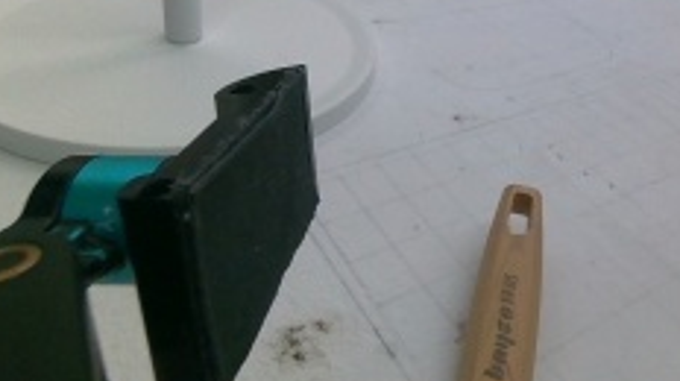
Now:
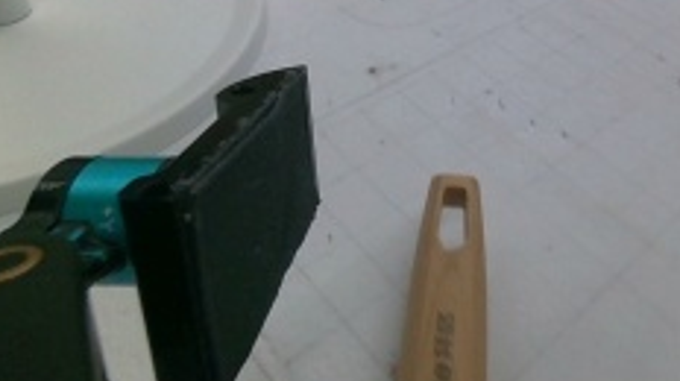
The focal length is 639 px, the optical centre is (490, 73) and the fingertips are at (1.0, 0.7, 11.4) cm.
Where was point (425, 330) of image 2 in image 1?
[493, 286]
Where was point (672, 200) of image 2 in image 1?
out of view
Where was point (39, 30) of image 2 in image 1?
[206, 52]
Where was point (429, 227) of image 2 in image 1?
[500, 218]
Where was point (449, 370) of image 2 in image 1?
[512, 312]
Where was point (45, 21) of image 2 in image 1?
[210, 46]
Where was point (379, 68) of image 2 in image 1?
[462, 117]
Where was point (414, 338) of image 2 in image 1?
[482, 295]
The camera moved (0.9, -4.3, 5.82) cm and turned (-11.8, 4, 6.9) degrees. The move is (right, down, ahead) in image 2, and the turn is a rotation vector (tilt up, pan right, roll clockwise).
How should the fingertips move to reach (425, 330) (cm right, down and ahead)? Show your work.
In image 1: (493, 286)
Lens distortion: small
Without the rotation = (493, 286) rotated by (11.8, -4, -6.9) degrees = (466, 149)
Disparity in y = 149 - 330 = -181 px
Pixels from centre = 149 - 73 = 76 px
Depth = (focal length × move down - pixels from centre × move ahead) / disparity = (639 × (-4.3) - 76 × 5.82) / (-181) = (-2747.7 - 442.32) / (-181) = -3190.02 / (-181) = 17.6 cm
Right of the camera = (x - centre x) × depth / focal length = (425 - 490) × 17.6 / 639 = -1.8 cm
Down from the camera = (y - centre y) × depth / focal length = (330 - 73) × 17.6 / 639 = 7.1 cm
From the fingertips = (right, down, depth) - fingertips = (-1.8, 7.1, 17.6) - (1.0, 0.7, 11.4) = (-2.8, 6.4, 6.2) cm
Would the fingertips close on that exact spot? no
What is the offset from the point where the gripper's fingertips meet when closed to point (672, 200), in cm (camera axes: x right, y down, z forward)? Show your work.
In image 1: out of view, so can't triangulate
Depth ≈ 24.8 cm
Right of the camera = (x - centre x) × depth / focal length = (672 - 490) × 24.8 / 639 = 7.1 cm
Down from the camera = (y - centre y) × depth / focal length = (200 - 73) × 24.8 / 639 = 4.9 cm
From the fingertips = (right, down, depth) - fingertips = (7.1, 4.9, 24.8) - (1.0, 0.7, 11.4) = (6.1, 4.2, 13.4) cm
Would the fingertips close on that exact spot? no
